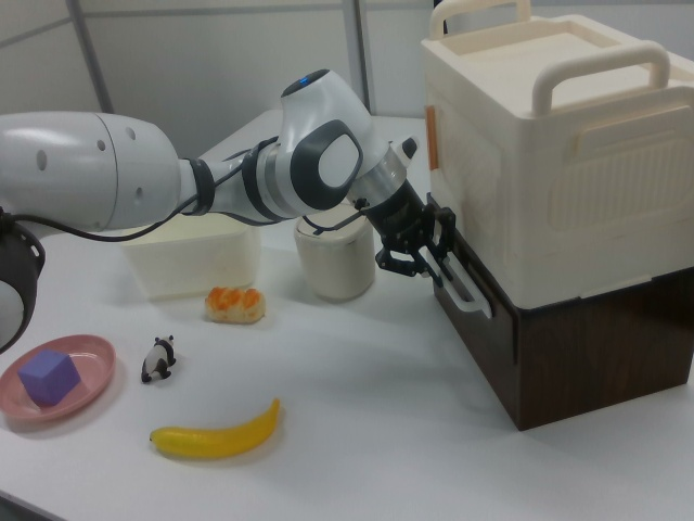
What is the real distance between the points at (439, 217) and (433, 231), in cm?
2.1
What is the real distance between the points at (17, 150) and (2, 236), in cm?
7.2
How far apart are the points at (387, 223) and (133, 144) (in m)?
0.38
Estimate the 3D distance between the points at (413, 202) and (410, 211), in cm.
1.3
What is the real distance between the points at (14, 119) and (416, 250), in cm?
53.8
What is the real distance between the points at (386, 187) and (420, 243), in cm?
11.9
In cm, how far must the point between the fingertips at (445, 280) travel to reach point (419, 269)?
5.1
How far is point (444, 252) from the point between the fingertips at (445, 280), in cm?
5.1
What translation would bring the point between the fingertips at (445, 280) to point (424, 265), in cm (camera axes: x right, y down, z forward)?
-3.4, -2.3, -3.3
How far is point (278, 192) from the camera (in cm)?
76.0
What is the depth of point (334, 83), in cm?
78.4
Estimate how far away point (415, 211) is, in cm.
87.5
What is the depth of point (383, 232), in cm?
88.9
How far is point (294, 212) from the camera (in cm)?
78.0
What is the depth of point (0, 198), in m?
0.52
